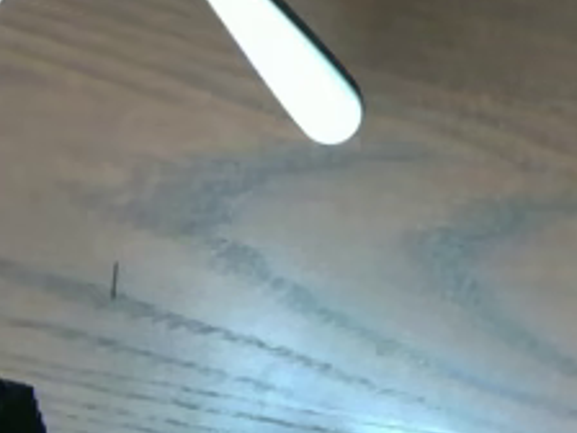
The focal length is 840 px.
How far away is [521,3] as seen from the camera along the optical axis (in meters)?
0.28

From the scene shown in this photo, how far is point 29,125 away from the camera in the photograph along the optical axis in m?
0.31

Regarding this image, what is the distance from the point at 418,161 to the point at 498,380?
84 millimetres

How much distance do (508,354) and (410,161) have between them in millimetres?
78

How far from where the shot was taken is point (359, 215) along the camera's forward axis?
299mm

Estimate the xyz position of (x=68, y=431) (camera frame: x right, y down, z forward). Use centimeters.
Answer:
(-7.6, 7.5, 32.1)

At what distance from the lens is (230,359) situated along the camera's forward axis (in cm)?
31.0

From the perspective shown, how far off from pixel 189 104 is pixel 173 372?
0.10m

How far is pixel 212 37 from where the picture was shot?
11.74 inches

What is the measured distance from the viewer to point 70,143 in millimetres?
309

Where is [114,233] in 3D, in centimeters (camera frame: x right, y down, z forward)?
(-6.0, 0.5, 31.1)

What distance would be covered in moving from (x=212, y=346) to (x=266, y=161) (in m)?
0.07

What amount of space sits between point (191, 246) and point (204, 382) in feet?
0.16

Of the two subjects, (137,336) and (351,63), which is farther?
(137,336)

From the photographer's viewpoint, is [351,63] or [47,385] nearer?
[351,63]

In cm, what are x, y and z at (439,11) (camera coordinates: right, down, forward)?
(5.3, -7.2, 28.7)

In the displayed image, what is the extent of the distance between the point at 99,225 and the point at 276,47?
0.09 meters

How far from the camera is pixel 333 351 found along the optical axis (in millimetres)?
305

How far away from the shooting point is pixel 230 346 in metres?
0.31

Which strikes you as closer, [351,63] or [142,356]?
[351,63]

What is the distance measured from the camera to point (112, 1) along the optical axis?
30.1 centimetres
